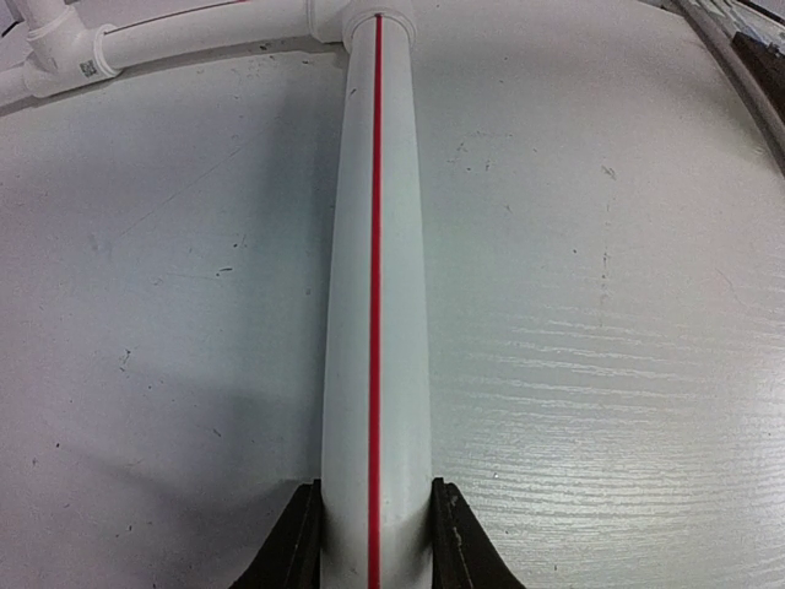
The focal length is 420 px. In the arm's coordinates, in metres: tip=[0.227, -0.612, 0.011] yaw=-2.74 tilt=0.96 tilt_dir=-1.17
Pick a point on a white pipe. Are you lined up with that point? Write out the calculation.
White pipe: at (233, 23)
Spot straight below the gripper: (383, 498)
Offset right in the picture ≈ -0.075 m
Offset up in the picture ≈ 0.197 m
Picture right, in the arm's axes = (cos(yaw), sin(yaw)) = (cos(-2.74), sin(-2.74)) = (-0.920, -0.391)
Picture up, in the arm's axes = (-sin(yaw), cos(yaw)) = (0.391, -0.920)
Move = offset right × picture right + offset up × picture up = -0.075 × (-0.920, -0.391) + 0.197 × (0.391, -0.920) = (0.146, -0.152) m
Goal = tip + move = (0.227, -0.612) + (0.146, -0.152) = (0.373, -0.764) m
Distance to move = √(0.146² + (-0.152)²) = 0.211 m
Lined up (within 0.02 m)? 0.211 ≥ 0.02, so no
